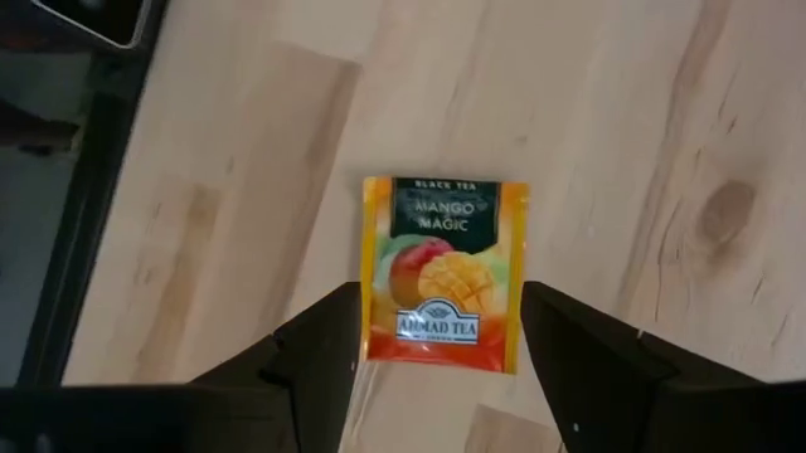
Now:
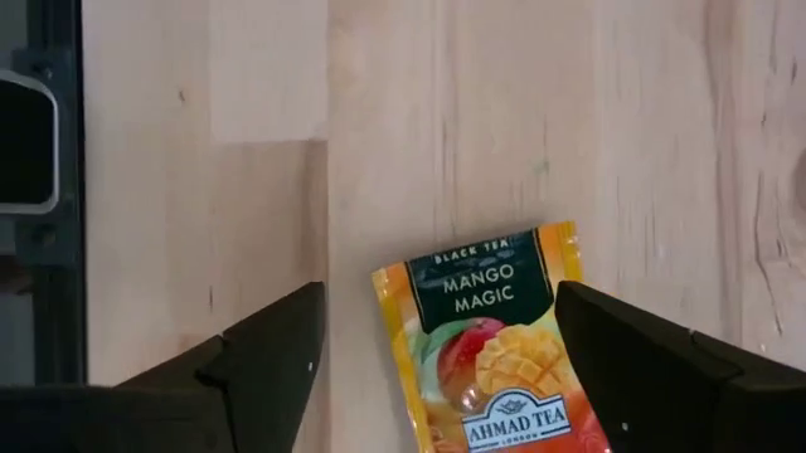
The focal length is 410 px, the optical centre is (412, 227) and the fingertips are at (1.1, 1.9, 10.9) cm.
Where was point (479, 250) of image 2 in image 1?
[452, 186]
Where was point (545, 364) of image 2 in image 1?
[474, 288]
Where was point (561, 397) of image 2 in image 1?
[478, 316]
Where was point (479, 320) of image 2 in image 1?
[434, 238]
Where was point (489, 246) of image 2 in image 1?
[460, 185]
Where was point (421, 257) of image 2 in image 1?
[406, 177]
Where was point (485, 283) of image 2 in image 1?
[448, 213]
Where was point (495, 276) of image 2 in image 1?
[458, 209]
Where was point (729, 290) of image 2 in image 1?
[631, 275]
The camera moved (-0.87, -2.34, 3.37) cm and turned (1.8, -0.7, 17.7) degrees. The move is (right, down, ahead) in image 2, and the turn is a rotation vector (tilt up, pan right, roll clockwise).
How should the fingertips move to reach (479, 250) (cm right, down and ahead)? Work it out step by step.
In image 1: (452, 186)
Lens distortion: small
Corrected for the turn = (452, 186) rotated by (-1.8, 0.7, -17.7) degrees = (444, 188)
Parallax in y = 188 - 250 = -62 px
Pixels from centre = 188 - 227 = -39 px
Depth = (focal length * move down - pixels from centre * move ahead) / parallax = (410 * (-2.34) - (-39) * 3.37) / (-62) = (-959.4 - (-131.43)) / (-62) = -827.97 / (-62) = 13.4 cm
Right of the camera = (x - centre x) * depth / focal length = (479 - 412) * 13.4 / 410 = 2.2 cm
Down from the camera = (y - centre y) * depth / focal length = (250 - 227) * 13.4 / 410 = 0.8 cm
Offset = (right, down, depth) - fingertips = (2.2, 0.8, 13.4) - (1.1, 1.9, 10.9) = (1.1, -1.1, 2.5) cm
Between the fingers? no
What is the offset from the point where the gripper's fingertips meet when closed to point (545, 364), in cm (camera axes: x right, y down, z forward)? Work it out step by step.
In image 1: (474, 288)
Lens distortion: small
Corrected for the turn = (474, 288) rotated by (-1.8, 0.7, -17.7) degrees = (497, 278)
Parallax in y = 278 - 364 = -86 px
Pixels from centre = 278 - 227 = 51 px
Depth = (focal length * move down - pixels from centre * move ahead) / parallax = (410 * (-2.34) - 51 * 3.37) / (-86) = (-959.4 - 171.87) / (-86) = -1131.27 / (-86) = 13.2 cm
Right of the camera = (x - centre x) * depth / focal length = (545 - 412) * 13.2 / 410 = 4.3 cm
Down from the camera = (y - centre y) * depth / focal length = (364 - 227) * 13.2 / 410 = 4.4 cm
Offset = (right, down, depth) - fingertips = (4.3, 4.4, 13.2) - (1.1, 1.9, 10.9) = (3.2, 2.5, 2.3) cm
Between the fingers? no
